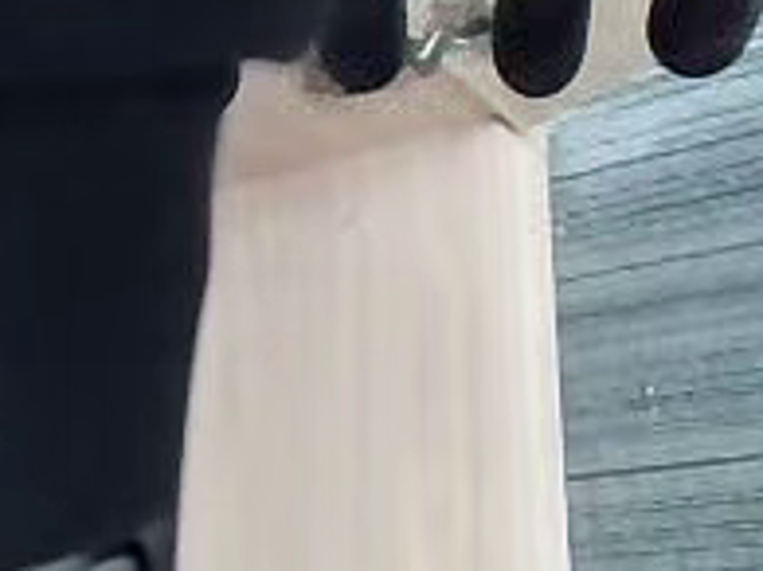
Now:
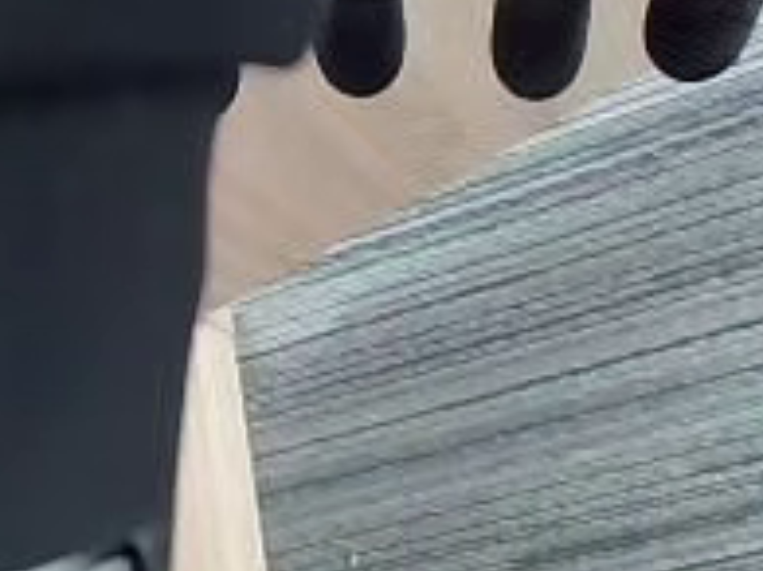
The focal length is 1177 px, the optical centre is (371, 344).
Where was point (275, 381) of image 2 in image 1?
[586, 205]
